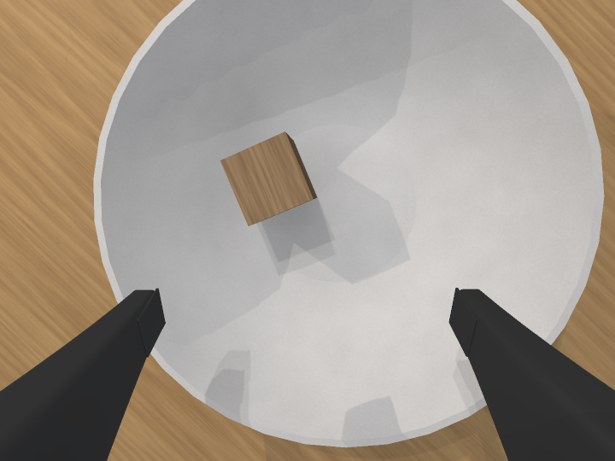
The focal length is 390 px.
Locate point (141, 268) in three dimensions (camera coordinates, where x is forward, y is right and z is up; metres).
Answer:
(0.163, -0.070, -0.016)

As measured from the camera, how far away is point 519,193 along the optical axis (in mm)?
160

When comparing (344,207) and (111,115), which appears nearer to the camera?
(111,115)

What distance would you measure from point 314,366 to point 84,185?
152 millimetres

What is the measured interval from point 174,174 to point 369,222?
0.310 feet

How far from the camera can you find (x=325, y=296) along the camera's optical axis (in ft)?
0.639

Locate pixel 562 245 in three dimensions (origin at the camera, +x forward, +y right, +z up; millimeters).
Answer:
(145, 96, -6)

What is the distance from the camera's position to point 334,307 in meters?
0.194

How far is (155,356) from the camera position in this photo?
0.505 ft

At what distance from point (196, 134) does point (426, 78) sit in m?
0.105

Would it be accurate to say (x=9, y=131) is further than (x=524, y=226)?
Yes

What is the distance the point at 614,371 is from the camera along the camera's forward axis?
0.629ft

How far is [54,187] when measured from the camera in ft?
0.676

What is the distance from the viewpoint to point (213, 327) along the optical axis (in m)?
0.175

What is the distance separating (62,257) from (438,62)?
0.695 feet

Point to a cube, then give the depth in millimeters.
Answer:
[268,178], 160 millimeters

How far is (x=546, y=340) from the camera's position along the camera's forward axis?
14.1cm

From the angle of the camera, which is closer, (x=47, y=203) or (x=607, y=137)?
(x=607, y=137)

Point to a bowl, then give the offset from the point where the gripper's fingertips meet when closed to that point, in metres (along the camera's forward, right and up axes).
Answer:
[395, 221], offset (0.071, 0.043, 0.027)
